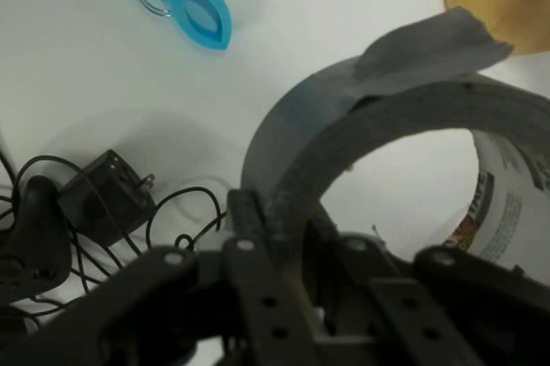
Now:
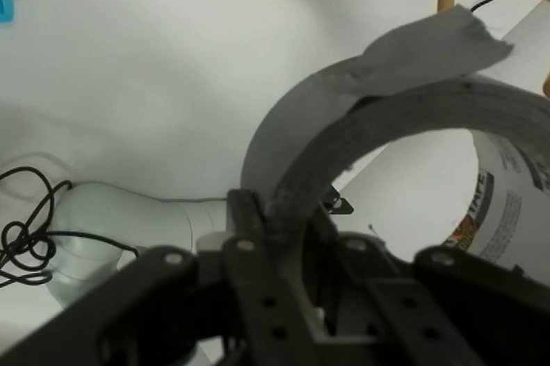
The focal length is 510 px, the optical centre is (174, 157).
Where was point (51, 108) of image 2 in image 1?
[237, 137]
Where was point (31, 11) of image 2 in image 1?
[242, 44]
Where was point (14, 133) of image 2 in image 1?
[200, 154]
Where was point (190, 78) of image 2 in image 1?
hidden
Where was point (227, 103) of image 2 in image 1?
[410, 162]
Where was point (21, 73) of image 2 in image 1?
[219, 99]
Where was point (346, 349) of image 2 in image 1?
on the gripper
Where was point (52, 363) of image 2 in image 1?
on the gripper
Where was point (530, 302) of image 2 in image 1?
on the gripper
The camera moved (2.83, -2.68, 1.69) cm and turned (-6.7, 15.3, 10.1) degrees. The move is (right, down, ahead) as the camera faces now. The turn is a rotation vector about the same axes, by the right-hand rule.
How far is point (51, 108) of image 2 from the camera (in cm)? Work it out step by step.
Match in image 1: (237, 137)
Lens distortion: small
With the camera's turn undone = (237, 137) rotated by (6.7, -15.3, -10.1) degrees = (91, 78)
Disparity in x = 91 − 51 = 40 px
Pixels from centre = 91 − 174 = -83 px
Depth = (focal length × move right − pixels from centre × move ahead) ÷ disparity = (510 × 2.83 − (-83) × 1.69) ÷ 40 = (1443.3 − (-140.27)) ÷ 40 = 1583.57 ÷ 40 = 39.6 cm
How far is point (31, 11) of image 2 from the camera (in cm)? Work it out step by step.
Match in image 1: (242, 44)
Lens distortion: small
With the camera's turn undone = (242, 44) rotated by (6.7, -15.3, -10.1) degrees = (78, -20)
Disparity in x = 78 − 31 = 47 px
Pixels from centre = 78 − 174 = -96 px
Depth = (focal length × move right − pixels from centre × move ahead) ÷ disparity = (510 × 2.83 − (-96) × 1.69) ÷ 47 = (1443.3 − (-162.24)) ÷ 47 = 1605.54 ÷ 47 = 34.2 cm
